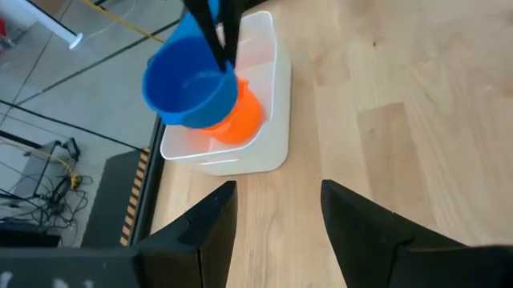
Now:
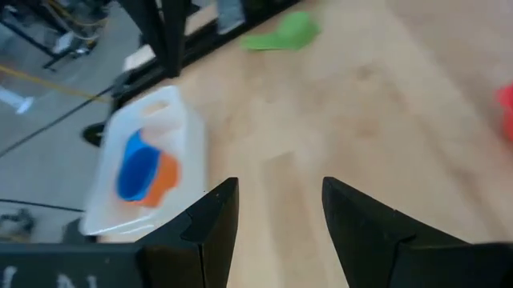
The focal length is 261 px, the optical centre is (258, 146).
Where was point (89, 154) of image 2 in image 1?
[133, 96]
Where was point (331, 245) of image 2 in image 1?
[448, 212]
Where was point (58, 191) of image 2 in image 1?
[103, 127]
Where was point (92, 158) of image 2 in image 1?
[136, 99]
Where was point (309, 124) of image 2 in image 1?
[426, 73]
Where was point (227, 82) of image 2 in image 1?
[317, 19]
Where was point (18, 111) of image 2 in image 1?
[71, 46]
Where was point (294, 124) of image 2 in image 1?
[405, 72]
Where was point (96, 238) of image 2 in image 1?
[160, 167]
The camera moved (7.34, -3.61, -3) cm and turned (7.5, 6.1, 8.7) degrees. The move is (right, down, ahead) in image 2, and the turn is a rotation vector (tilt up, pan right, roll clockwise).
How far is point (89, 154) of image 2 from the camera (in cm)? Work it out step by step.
Same point in image 1: (133, 96)
Lens distortion: small
With the camera's turn undone = (133, 96) rotated by (-7.5, -6.1, -8.7) degrees = (95, 151)
Parallax in x = 95 - 89 = 6 px, too small to triangulate
Depth by eye ≈ 218.2 cm
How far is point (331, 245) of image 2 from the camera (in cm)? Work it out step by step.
Same point in image 1: (448, 212)
Lens distortion: small
With the camera's turn undone = (448, 212) rotated by (-7.5, -6.1, -8.7) degrees = (424, 217)
Parallax in x = 424 - 331 = 93 px
Pixels from centre = 424 - 258 = 166 px
Depth = (focal length × move right - pixels from centre × move ahead) / parallax = (261 × 7.34 - 166 × (-3)) / 93 = (1915.74 - (-498)) / 93 = 2413.74 / 93 = 26.0 cm
